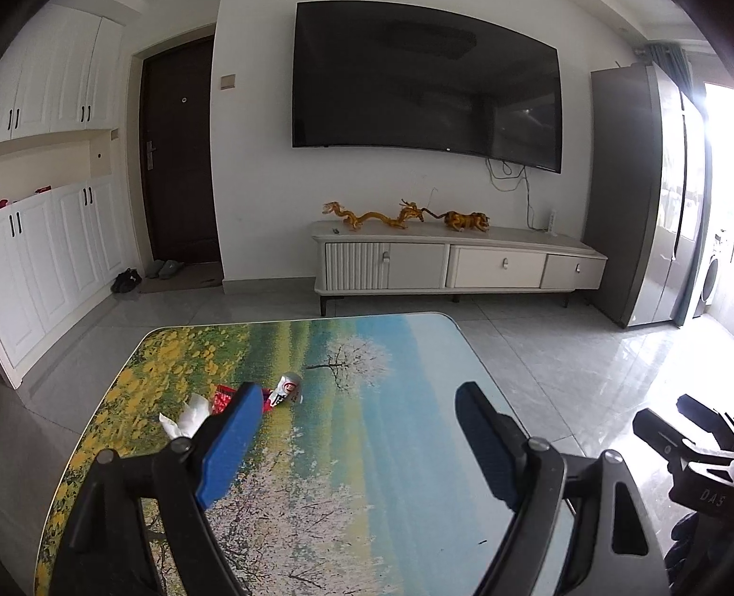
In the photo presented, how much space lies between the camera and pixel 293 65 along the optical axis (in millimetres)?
1068

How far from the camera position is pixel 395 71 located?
1.137 metres

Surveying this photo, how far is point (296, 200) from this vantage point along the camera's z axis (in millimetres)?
1446

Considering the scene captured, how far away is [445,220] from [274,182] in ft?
3.033

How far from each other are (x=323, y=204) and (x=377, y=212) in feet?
0.953

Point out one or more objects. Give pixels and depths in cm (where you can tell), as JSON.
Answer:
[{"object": "big black TV", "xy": [425, 80], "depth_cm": 117.1}, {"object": "low white cabinet", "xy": [458, 261], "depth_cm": 138.6}, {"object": "desk", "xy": [363, 436], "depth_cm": 29.5}, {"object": "red wrapper", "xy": [221, 398]}, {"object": "grey tile floor", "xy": [577, 365], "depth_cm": 108.3}, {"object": "white tissue", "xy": [185, 417], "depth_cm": 26.4}]

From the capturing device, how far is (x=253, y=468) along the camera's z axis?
24.7 centimetres

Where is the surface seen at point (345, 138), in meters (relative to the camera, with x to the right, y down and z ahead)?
(-0.100, -0.786, 1.285)

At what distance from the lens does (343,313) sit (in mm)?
1445

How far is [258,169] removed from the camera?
1.360 m

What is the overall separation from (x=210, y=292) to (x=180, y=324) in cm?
39.2

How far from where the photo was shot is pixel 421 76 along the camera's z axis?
3.799ft

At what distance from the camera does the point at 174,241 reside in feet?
6.745

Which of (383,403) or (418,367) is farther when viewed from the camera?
(418,367)

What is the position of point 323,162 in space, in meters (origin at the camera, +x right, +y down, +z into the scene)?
(-0.221, -0.698, 1.368)

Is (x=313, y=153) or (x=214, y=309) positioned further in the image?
(x=214, y=309)

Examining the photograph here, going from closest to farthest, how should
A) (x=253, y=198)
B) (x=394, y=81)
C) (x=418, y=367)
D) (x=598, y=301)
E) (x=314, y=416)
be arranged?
(x=314, y=416)
(x=418, y=367)
(x=394, y=81)
(x=253, y=198)
(x=598, y=301)

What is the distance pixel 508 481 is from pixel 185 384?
1.373 feet
